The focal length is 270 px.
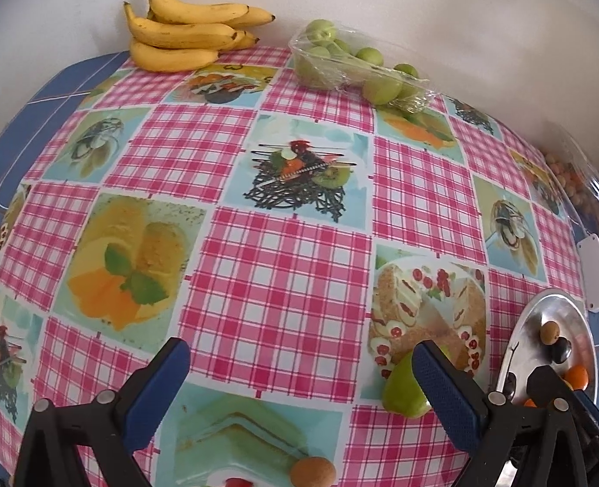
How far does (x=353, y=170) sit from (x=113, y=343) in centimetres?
24.2

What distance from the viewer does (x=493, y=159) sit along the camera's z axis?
0.940 feet

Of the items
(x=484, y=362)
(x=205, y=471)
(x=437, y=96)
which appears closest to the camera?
(x=205, y=471)

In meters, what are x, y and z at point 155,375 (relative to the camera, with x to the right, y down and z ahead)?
(-0.050, 0.044, 0.074)

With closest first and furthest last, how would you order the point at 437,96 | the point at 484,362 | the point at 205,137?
the point at 484,362 → the point at 205,137 → the point at 437,96

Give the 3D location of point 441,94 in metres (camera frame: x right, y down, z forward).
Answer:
(0.231, -0.249, 0.346)

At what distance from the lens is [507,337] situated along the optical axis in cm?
17.9

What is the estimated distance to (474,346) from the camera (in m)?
0.173

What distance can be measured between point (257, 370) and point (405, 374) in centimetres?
9.1

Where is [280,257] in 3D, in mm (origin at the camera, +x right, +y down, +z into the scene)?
(-14, 10, 188)

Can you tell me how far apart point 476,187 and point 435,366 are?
0.252 metres

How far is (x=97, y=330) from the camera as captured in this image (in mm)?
146

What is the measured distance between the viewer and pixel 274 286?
0.587ft

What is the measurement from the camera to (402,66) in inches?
11.76

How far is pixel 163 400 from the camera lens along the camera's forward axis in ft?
0.247

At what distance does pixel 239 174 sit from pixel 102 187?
5.31 inches

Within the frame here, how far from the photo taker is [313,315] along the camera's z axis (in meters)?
0.174

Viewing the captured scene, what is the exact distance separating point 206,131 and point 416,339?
0.854 ft

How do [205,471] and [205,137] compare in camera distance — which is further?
[205,137]

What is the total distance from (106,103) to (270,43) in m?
0.266

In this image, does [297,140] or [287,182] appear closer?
[287,182]

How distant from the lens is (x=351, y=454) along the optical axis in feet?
0.433

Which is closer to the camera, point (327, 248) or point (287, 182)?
point (327, 248)
